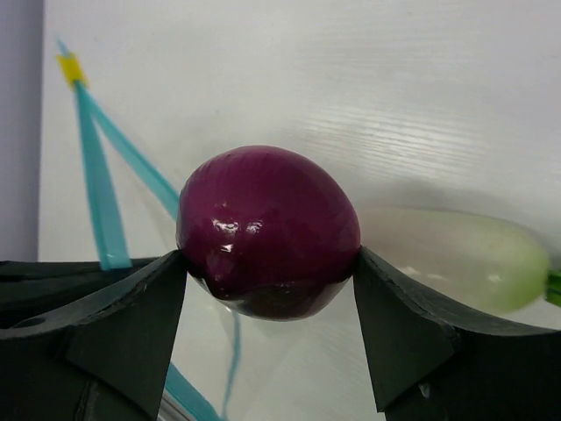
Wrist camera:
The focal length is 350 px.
Question: what depth is the surface at column 320, row 62 at
Give it in centimetres. Leave out the unit.
Answer: 27.0

Question: Please tell me whether the surface at column 93, row 178 or the surface at column 237, row 140 is farther from the camera.
Answer: surface at column 93, row 178

Question: Give me the depth of the surface at column 102, row 371. Give it in centimetres. Leave out the unit.
Answer: 7.9

Question: Compare the depth of the surface at column 460, row 367 and the surface at column 422, row 190. Which is farther?
Answer: surface at column 422, row 190

Question: The surface at column 273, row 170 — depth? Give it in centimetres. Leave out the unit.
Answer: 12.5

